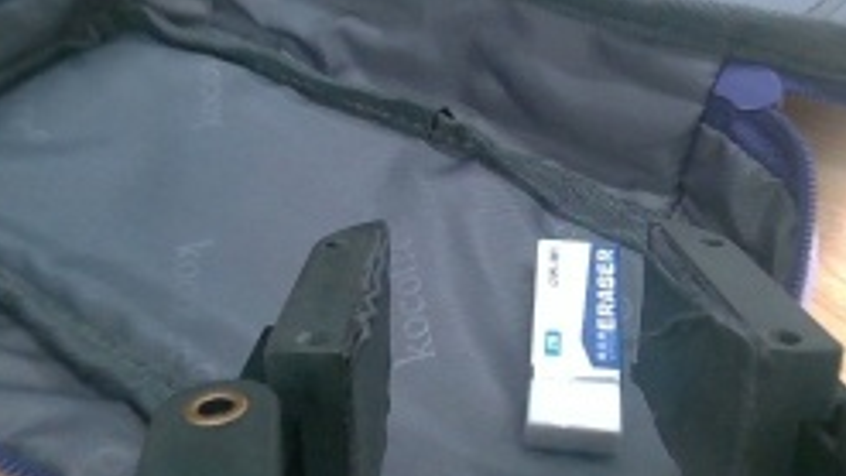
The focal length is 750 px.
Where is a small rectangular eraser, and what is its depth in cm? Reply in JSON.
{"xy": [573, 402], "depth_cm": 13.8}
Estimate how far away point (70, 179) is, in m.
0.186
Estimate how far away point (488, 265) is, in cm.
16.9
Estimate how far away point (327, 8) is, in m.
0.211
